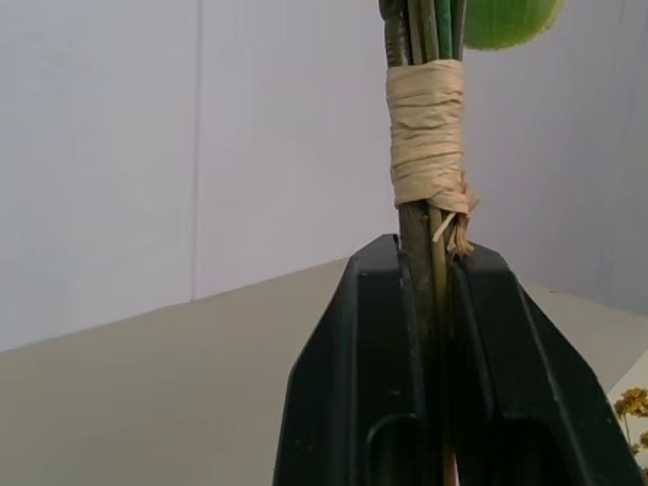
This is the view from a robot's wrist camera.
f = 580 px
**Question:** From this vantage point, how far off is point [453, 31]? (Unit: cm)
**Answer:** 9.1

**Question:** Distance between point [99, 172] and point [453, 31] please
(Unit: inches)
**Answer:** 19.6

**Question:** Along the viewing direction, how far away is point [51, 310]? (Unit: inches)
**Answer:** 21.1

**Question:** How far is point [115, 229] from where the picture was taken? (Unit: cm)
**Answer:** 55.9

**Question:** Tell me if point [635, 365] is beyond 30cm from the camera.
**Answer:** yes

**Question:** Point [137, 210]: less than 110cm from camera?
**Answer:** yes

